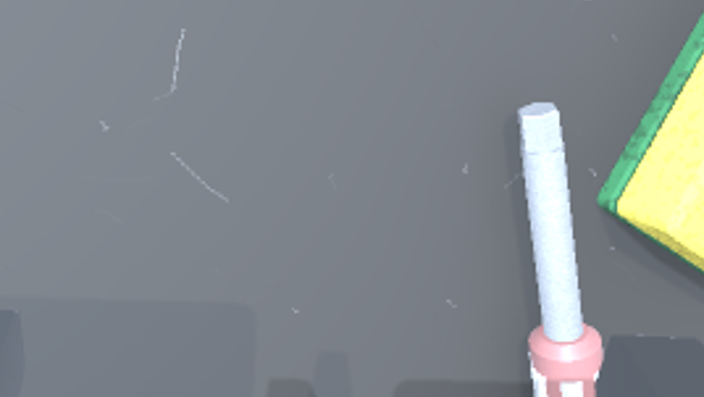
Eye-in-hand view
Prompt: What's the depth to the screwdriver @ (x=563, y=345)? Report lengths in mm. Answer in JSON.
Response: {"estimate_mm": 253}

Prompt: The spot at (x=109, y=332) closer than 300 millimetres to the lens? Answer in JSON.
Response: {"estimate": true}

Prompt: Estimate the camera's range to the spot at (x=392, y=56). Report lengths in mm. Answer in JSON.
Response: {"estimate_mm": 214}

